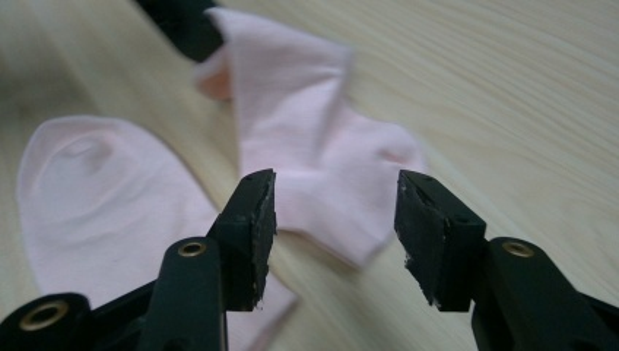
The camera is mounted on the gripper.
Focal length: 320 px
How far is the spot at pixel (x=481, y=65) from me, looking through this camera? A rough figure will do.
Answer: Approximately 8 in
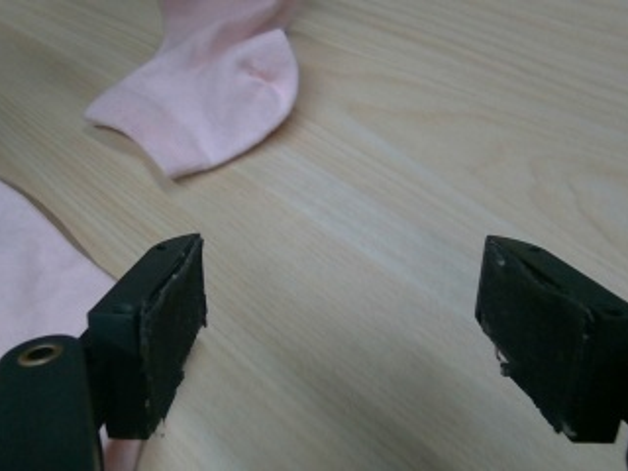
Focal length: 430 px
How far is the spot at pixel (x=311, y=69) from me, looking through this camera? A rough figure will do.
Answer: Approximately 8 in
